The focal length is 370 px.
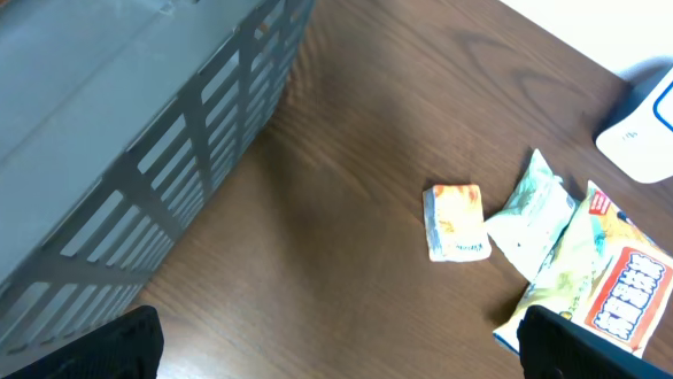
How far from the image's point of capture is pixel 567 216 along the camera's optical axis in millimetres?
385

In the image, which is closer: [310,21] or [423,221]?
[423,221]

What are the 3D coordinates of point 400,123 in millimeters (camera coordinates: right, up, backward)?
(71, 73, -415)

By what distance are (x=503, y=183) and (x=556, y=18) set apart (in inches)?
9.98

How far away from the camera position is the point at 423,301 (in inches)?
14.19

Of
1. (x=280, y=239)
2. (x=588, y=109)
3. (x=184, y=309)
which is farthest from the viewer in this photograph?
(x=588, y=109)

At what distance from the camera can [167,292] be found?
316 millimetres

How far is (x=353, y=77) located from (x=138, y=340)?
1.237 ft

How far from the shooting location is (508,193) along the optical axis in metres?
0.418

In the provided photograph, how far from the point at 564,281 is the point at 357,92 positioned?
0.936 feet

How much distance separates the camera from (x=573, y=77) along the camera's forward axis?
0.494 metres

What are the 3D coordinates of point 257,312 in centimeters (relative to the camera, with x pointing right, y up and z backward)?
(-6.9, -10.9, -32.7)

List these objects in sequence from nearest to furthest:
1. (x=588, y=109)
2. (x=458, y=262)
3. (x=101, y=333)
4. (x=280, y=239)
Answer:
(x=101, y=333) < (x=280, y=239) < (x=458, y=262) < (x=588, y=109)

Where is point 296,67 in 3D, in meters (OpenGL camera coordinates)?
(-0.043, 0.133, -0.409)

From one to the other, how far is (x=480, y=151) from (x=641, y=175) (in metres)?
0.212

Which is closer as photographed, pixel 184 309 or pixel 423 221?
pixel 184 309

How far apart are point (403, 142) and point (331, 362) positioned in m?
0.233

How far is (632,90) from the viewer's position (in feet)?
1.670

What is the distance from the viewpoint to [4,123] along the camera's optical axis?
0.308m

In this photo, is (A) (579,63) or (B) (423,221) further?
(A) (579,63)

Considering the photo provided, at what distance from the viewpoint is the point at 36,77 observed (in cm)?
32.4

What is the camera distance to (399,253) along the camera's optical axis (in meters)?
0.370

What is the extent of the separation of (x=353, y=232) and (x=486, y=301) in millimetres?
153
